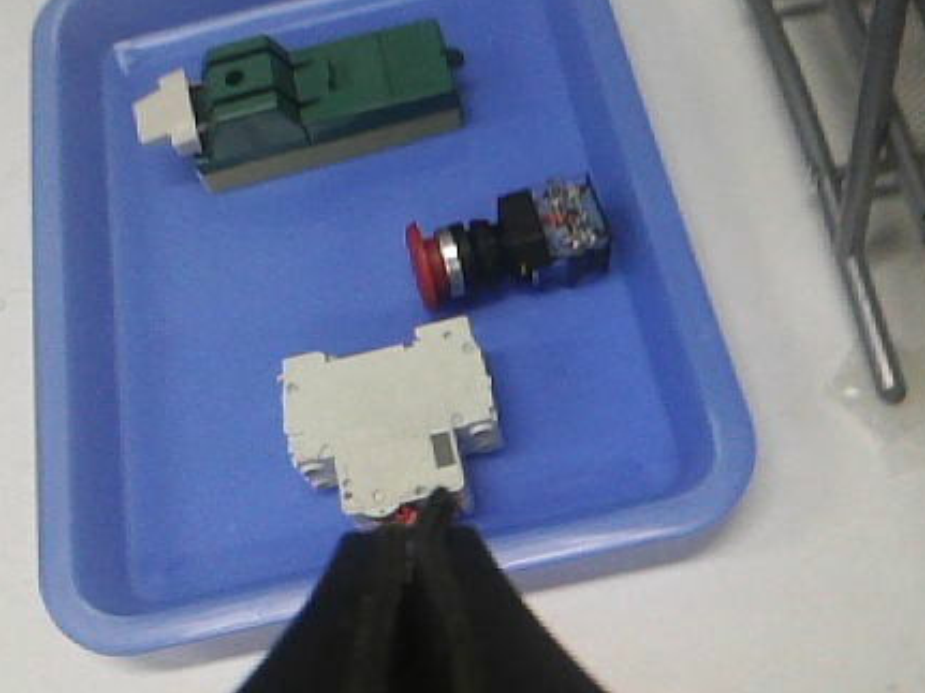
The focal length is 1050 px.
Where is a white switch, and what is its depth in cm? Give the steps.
Pixel: (389, 415)
Endpoints: (291, 453), (493, 403)
Span in pixels = √((493 - 291)² + (453 - 403)²) = 208 px
Real span ≈ 7.4 cm
Depth = focal length · real span / span in pixels = 1050 · 7.4 / 208 = 37.4 cm
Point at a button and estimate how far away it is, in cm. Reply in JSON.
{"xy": [511, 245], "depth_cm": 40.3}
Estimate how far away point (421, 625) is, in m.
0.11
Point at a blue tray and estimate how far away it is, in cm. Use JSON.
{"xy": [674, 329], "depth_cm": 38.4}
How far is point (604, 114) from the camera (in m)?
0.43
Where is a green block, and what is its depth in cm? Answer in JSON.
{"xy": [322, 97], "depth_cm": 44.6}
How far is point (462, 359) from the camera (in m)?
0.38
